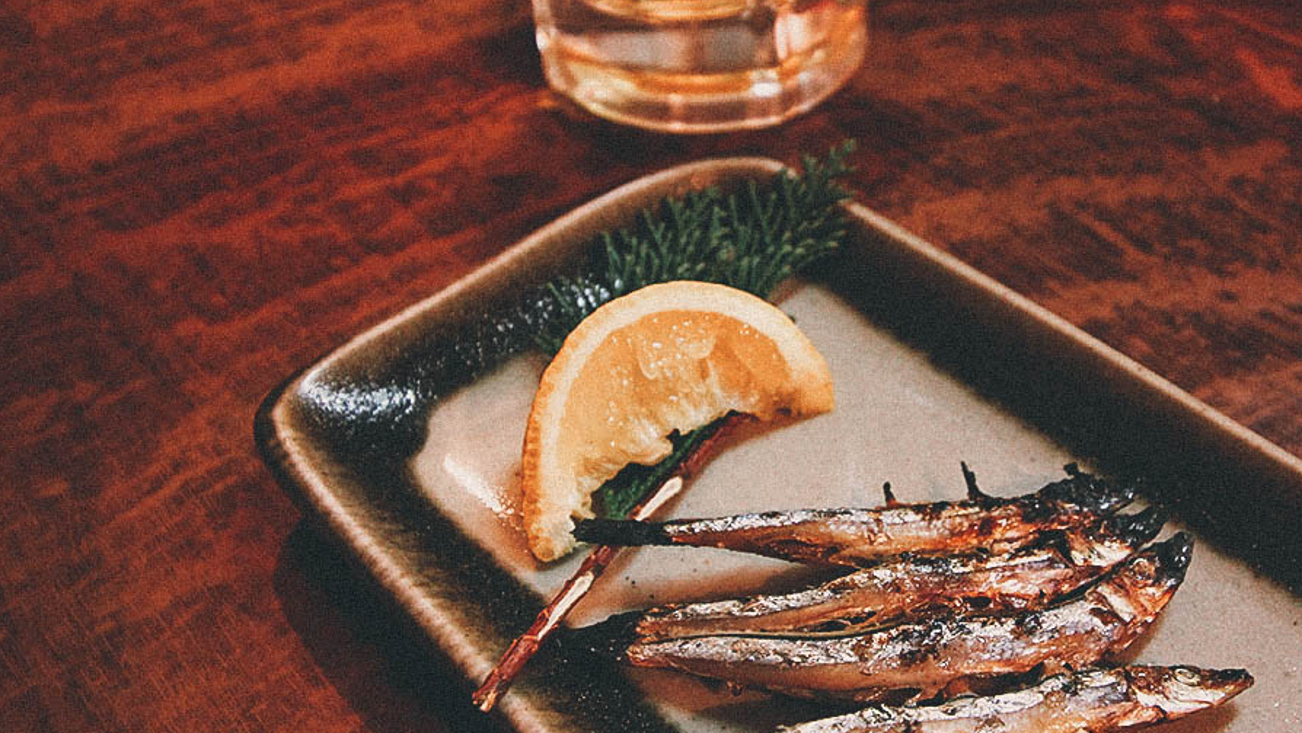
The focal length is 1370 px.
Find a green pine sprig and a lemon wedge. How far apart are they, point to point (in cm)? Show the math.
Green pine sprig: at (712, 255), depth ~ 32.1 cm
Lemon wedge: at (653, 389), depth ~ 28.9 cm
Difference in the image plane ~ 3.3 cm
Depth difference = 32.1 - 28.9 = 3.2 cm
Distance = sqrt(difference in the image plane**2 + depth difference**2) = sqrt(3.3**2 + 3.2**2) = 4.6 cm
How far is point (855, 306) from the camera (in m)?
0.330
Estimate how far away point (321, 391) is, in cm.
28.4
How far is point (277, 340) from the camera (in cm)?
33.0
